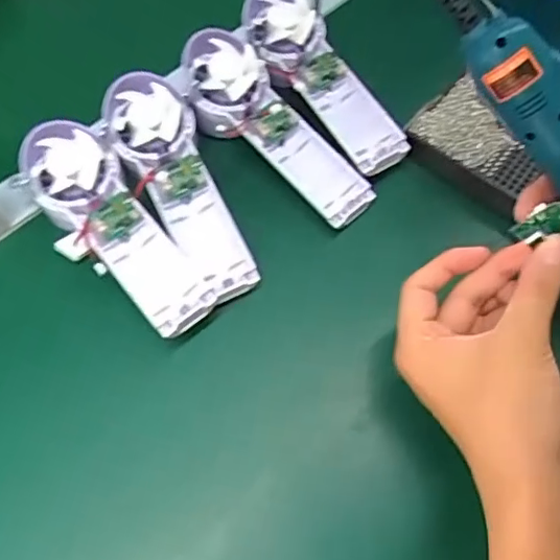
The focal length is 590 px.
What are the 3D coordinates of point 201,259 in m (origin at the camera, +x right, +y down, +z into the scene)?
(-0.054, -0.014, 0.399)

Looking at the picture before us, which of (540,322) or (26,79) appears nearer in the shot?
(540,322)

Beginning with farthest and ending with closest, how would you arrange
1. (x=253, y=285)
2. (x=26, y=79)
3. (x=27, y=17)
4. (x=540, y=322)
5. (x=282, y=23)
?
1. (x=26, y=79)
2. (x=27, y=17)
3. (x=282, y=23)
4. (x=253, y=285)
5. (x=540, y=322)

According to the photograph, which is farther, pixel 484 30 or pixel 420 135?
pixel 420 135

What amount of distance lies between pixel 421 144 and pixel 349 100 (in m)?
0.065

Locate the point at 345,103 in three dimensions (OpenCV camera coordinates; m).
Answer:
(0.050, -0.134, 0.450)

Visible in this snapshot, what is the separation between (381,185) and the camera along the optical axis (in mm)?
433

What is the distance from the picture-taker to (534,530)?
0.269m

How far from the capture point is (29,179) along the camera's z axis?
402 mm

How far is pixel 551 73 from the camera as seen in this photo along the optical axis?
0.305 m

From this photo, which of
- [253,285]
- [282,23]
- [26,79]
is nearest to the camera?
[253,285]

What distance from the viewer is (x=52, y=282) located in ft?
1.396

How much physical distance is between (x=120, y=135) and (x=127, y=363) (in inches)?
6.73

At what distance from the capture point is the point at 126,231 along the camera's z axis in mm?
404

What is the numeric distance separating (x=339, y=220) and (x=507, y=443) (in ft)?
0.642

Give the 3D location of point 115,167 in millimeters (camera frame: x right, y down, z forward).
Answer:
(-117, -80, 418)

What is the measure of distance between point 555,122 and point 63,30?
975 millimetres

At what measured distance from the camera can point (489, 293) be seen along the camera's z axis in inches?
12.90

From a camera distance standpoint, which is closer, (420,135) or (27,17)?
(420,135)

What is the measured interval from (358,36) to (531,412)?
1.604 feet

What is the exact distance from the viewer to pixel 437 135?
0.439 metres

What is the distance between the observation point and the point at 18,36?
3.646 feet
